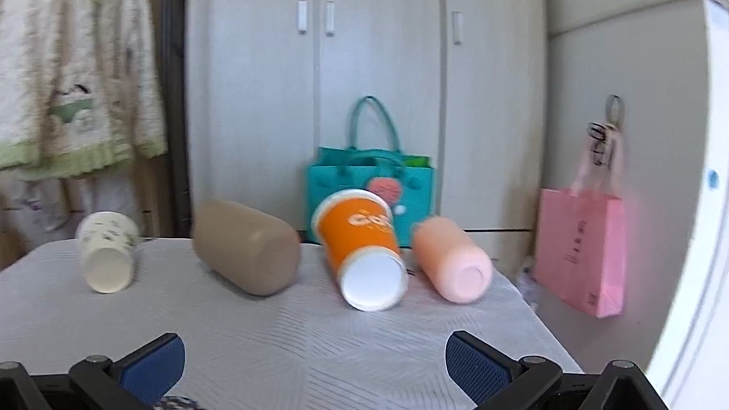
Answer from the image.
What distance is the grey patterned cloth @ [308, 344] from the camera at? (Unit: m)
0.31
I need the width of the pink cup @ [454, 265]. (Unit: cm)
6
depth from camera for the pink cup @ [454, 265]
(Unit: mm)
352
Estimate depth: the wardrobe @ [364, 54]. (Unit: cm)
98
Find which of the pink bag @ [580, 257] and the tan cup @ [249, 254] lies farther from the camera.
pink bag
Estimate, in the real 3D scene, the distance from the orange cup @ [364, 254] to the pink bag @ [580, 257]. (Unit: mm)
727
